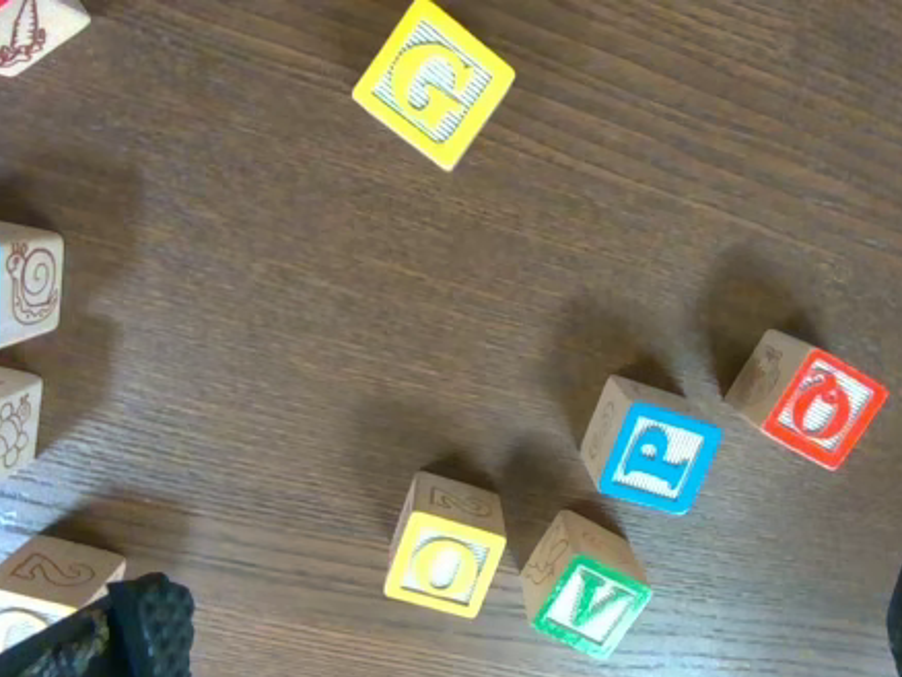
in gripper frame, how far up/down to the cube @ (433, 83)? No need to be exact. Up 6 centimeters.
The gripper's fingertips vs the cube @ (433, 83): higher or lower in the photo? Lower.
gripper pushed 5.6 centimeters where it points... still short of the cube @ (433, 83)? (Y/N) Y.
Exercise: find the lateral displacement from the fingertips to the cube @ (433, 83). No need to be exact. Left 2 centimeters.
